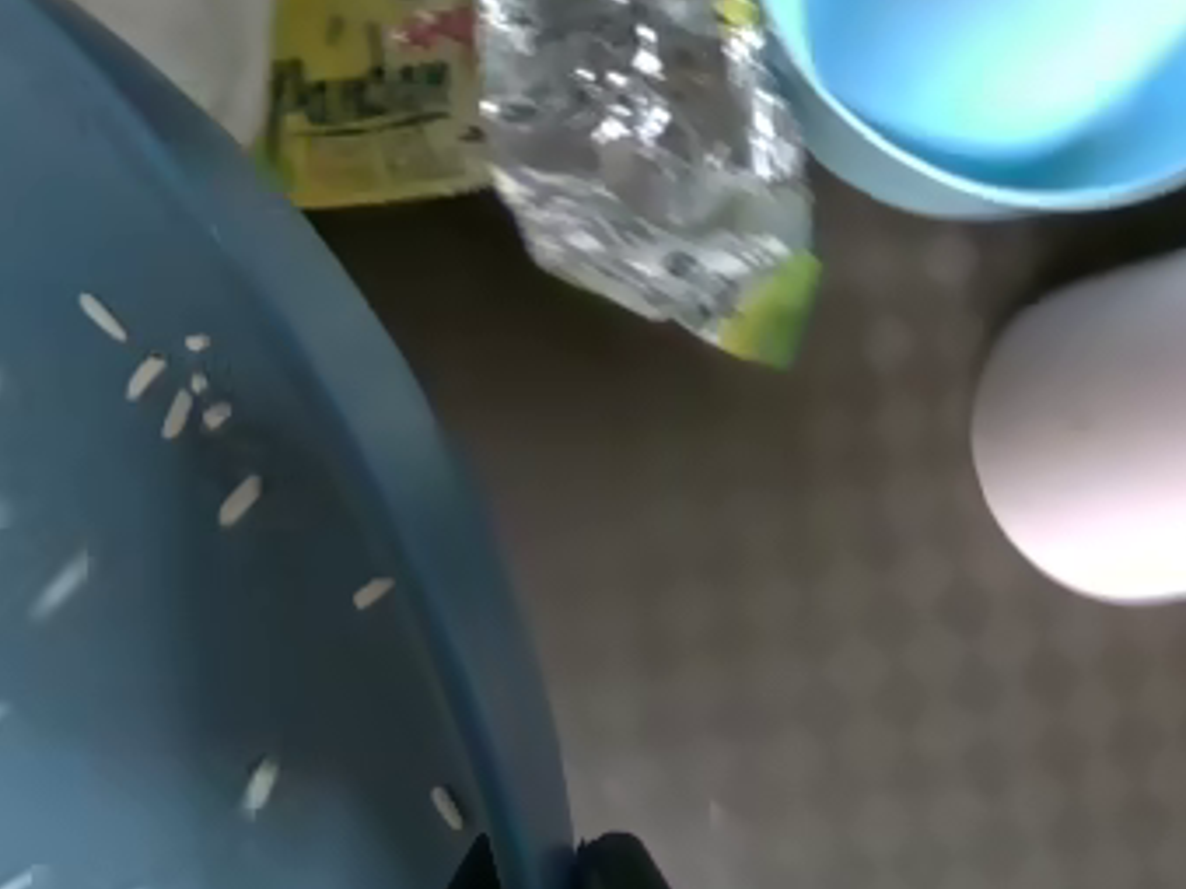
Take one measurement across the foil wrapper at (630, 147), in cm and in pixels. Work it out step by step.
Real size ~ 6.2 cm
Edges: (490, 165), (795, 127)
Size in the image = sqrt((795 - 490)**2 + (165 - 127)**2) = 307 px
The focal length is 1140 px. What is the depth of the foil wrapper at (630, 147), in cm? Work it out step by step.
Depth = focal length * real size / size in the image = 1140 * 6.2 / 307 = 23.0 cm
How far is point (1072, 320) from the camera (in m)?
0.234
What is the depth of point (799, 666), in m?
0.253
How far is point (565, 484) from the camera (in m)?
0.252
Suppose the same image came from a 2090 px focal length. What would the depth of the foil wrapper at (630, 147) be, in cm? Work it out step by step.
Depth = focal length * real size / size in the image = 2090 * 6.2 / 307 = 42.2 cm
